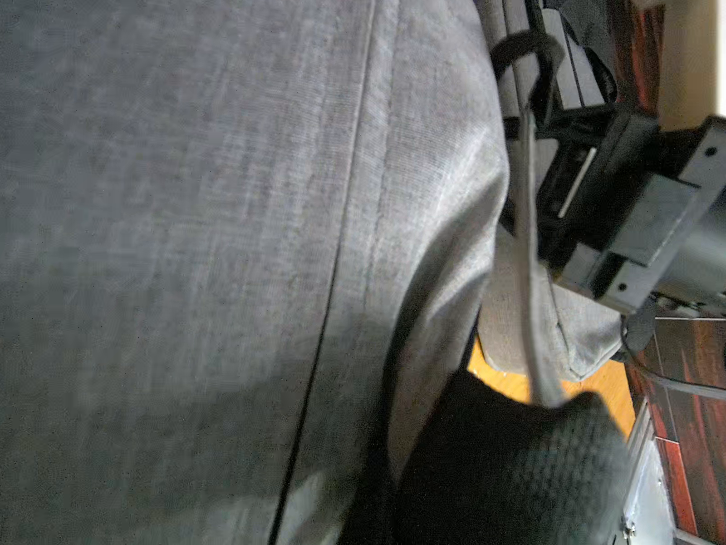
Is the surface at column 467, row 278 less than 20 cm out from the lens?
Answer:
Yes.
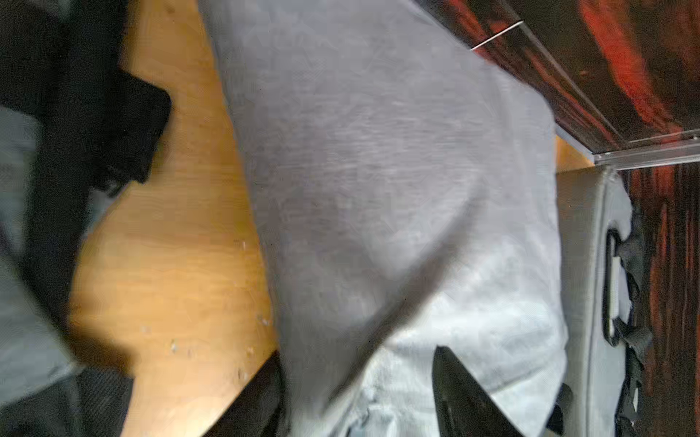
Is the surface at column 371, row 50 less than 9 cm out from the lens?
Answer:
No.
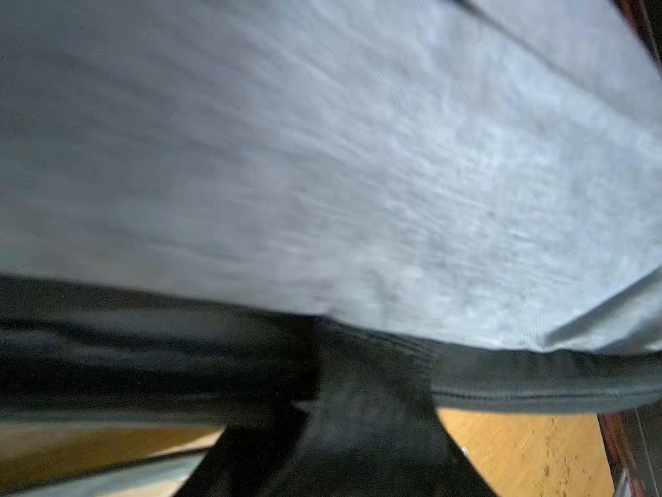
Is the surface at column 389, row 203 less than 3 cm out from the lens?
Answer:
No.
